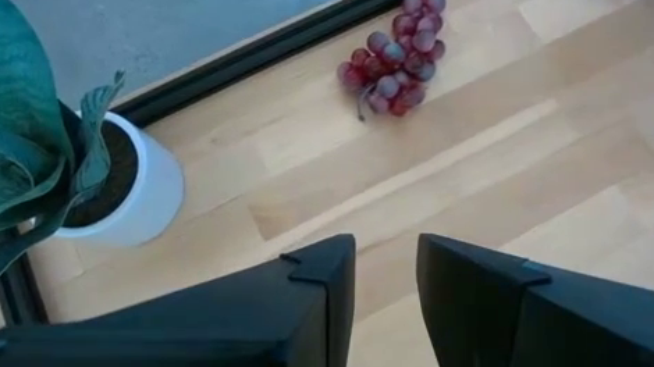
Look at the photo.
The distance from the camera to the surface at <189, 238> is thirty-nine centimetres.
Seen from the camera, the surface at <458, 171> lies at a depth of thirty-nine centimetres.
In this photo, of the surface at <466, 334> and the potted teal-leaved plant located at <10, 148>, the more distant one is the potted teal-leaved plant located at <10, 148>.
